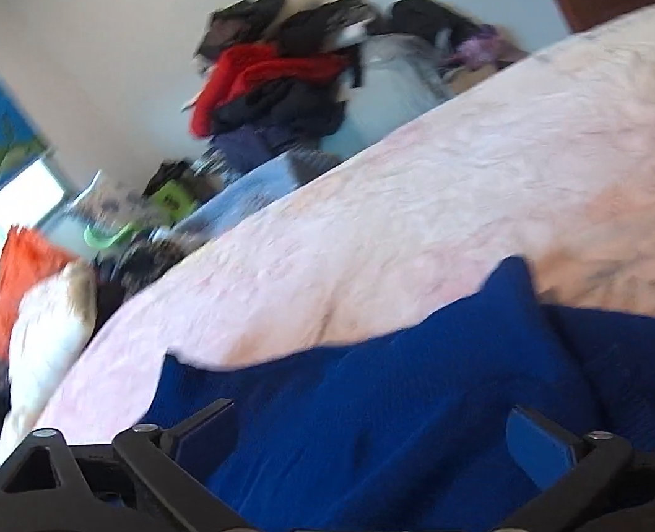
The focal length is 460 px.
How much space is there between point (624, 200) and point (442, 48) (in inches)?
69.37

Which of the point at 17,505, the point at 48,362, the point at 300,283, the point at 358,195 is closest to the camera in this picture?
the point at 17,505

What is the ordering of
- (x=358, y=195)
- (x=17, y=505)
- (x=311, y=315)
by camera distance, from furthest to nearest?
(x=358, y=195) → (x=311, y=315) → (x=17, y=505)

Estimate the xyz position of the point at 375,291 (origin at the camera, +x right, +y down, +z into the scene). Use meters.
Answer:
(0.035, 0.019, 0.337)

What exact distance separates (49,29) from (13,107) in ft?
2.031

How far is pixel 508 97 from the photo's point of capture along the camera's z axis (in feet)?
1.491

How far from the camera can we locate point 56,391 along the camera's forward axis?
784 millimetres

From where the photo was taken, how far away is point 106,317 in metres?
0.912

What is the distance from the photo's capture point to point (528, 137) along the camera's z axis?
36.5 centimetres

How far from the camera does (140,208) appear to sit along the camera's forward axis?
7.804ft

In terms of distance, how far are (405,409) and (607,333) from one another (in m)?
0.099

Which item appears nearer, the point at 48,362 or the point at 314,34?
the point at 48,362

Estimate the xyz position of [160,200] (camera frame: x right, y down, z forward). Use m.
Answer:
(-0.990, -0.395, 2.592)

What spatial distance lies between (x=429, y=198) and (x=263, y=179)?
2.049 feet

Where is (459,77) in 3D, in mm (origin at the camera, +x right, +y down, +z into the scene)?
(526, -788, 1748)

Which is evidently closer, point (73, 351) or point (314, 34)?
point (73, 351)

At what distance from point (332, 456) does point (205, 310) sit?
36.1cm

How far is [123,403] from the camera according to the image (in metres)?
0.502

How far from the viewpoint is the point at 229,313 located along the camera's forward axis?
1.606 feet

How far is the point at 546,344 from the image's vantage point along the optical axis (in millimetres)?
173

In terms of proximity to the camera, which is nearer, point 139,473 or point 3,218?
point 139,473

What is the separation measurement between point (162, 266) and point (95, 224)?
1604mm

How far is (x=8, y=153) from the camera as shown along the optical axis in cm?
217.4
